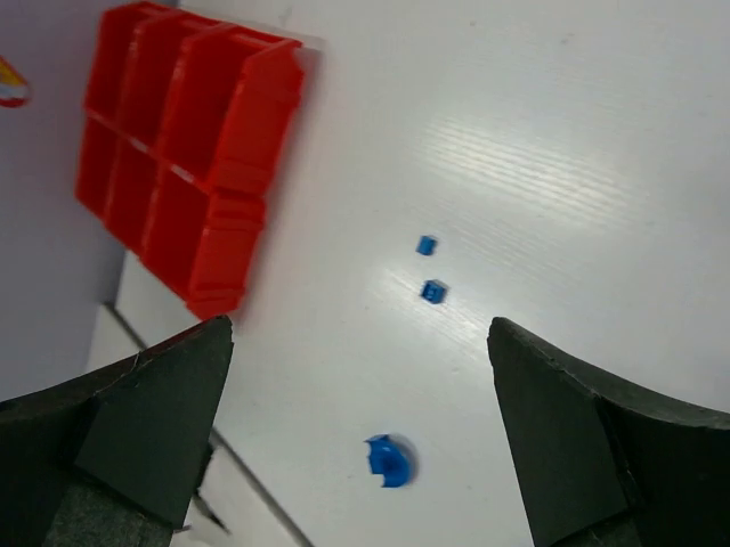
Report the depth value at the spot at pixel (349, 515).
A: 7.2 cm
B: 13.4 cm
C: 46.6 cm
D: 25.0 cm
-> C
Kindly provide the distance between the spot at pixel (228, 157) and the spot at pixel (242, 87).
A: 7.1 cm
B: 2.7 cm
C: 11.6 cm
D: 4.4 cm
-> A
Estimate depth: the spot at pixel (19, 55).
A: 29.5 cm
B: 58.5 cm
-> B
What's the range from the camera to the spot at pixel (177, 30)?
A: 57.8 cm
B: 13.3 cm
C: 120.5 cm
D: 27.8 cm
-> A
